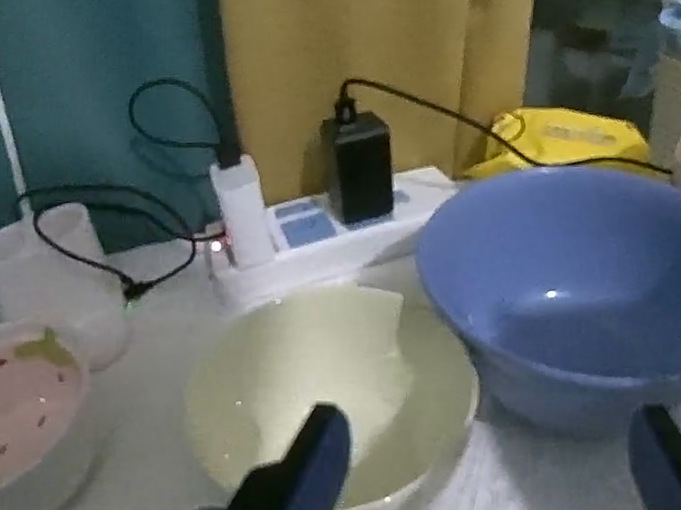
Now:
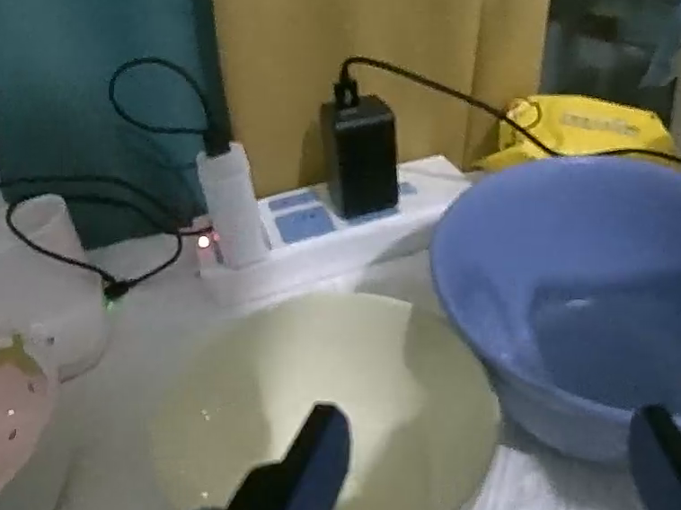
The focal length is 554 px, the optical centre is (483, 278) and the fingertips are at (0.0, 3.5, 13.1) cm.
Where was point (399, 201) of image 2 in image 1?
[394, 208]
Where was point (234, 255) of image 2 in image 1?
[245, 258]
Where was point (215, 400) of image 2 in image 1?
[229, 387]
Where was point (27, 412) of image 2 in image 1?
[56, 400]
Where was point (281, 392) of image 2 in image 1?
[289, 380]
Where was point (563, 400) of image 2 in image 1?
[538, 372]
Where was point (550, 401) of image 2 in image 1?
[526, 375]
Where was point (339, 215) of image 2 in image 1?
[339, 222]
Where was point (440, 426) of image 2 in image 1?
[427, 405]
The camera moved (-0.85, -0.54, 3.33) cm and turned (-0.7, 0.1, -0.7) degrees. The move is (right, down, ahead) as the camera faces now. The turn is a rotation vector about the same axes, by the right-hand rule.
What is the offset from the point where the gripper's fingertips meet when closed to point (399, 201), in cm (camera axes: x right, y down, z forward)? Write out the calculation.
Match in image 1: (394, 208)
Lens distortion: small
With the camera's turn undone = (394, 208) rotated by (0.7, -0.1, 0.7) degrees = (394, 200)
Shift in x = 394 - 399 = -5 px, too small to triangulate
Depth by eye ≈ 35.3 cm
Right of the camera ≈ -5.5 cm
Down from the camera ≈ -5.0 cm
Offset = (right, down, depth) - fingertips = (-5.5, -5.0, 35.3) - (0.0, 3.5, 13.1) = (-5.5, -8.5, 22.2) cm
Is that point where the fingertips would close? no
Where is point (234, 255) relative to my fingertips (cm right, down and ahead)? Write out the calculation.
Match in image 1: (245, 258)
Lens distortion: too large to triangulate
Depth by eye ≈ 29.0 cm
Right of the camera ≈ -14.1 cm
Down from the camera ≈ -1.3 cm
Offset = (right, down, depth) - fingertips = (-14.1, -1.3, 29.0) - (0.0, 3.5, 13.1) = (-14.1, -4.8, 15.9) cm
Is that point where the fingertips would close? no
